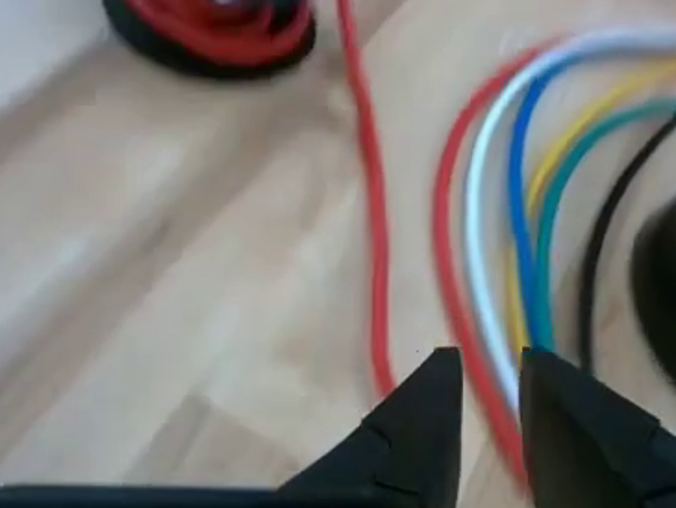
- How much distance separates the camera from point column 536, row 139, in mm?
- 218 millimeters
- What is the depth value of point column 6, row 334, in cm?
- 15.0 centimeters
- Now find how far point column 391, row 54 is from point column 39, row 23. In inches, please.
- 4.4 inches
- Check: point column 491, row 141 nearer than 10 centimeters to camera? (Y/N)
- N
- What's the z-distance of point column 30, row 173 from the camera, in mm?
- 171 millimeters
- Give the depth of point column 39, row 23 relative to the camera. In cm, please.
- 19.5 centimeters
